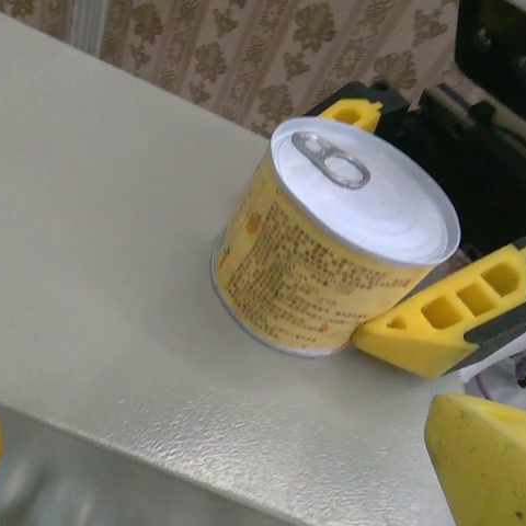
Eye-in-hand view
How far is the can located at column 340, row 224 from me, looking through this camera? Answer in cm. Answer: 13.2 centimetres
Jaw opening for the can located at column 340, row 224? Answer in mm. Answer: 67 millimetres
